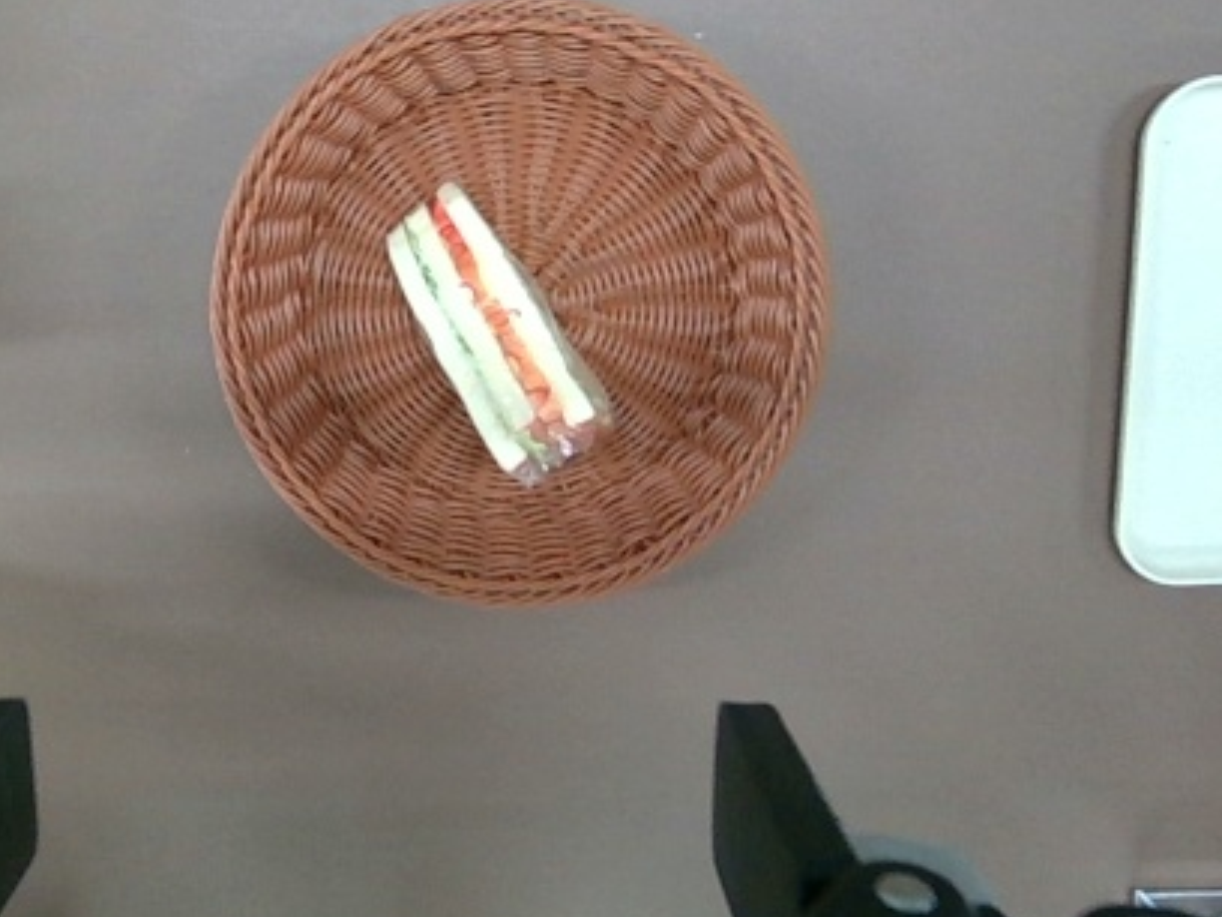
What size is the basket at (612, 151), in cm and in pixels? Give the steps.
True size ≈ 29.2 cm
Opposite edges: (304, 517), (736, 85)
Size in pixels = sqrt((736 - 304)^2 + (517 - 85)^2) = 611 px
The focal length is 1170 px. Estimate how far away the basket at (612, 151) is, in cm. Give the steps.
Depth = focal length * true size / size in pixels = 1170 * 29.2 / 611 = 55.9 cm
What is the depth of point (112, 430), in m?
0.626
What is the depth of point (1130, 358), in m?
0.600
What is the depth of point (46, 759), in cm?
65.9
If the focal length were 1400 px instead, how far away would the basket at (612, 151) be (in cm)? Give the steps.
Depth = focal length * true size / size in pixels = 1400 * 29.2 / 611 = 66.9 cm
